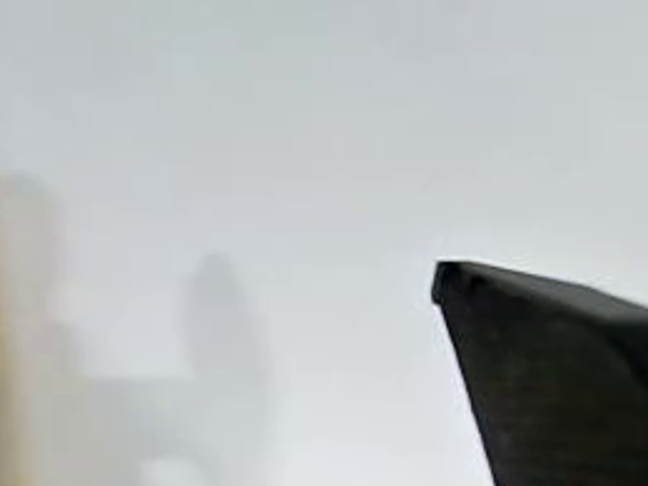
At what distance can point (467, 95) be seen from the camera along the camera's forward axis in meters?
0.21

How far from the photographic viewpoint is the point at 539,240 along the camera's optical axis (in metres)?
0.19

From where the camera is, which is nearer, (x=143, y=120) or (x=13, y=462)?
(x=13, y=462)

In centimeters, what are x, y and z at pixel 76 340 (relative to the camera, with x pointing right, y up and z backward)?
(-5.3, -2.1, -15.7)

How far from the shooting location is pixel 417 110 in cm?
20.1

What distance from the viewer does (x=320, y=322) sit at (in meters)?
0.17

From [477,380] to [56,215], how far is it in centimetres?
10.8

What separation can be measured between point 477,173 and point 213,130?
0.214 ft

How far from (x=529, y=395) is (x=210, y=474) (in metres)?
0.09

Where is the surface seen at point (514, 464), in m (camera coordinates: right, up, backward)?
(0.020, -0.025, -0.091)

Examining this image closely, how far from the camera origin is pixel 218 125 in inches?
7.37

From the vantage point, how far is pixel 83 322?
159 millimetres

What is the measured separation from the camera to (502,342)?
94 millimetres

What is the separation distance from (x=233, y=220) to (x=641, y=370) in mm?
118

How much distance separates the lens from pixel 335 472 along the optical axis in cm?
16.0

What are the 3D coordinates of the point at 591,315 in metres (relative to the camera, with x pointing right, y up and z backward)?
(0.024, -0.007, -0.078)

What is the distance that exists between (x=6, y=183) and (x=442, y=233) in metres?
0.10

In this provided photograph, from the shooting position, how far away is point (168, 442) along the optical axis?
15.4 cm
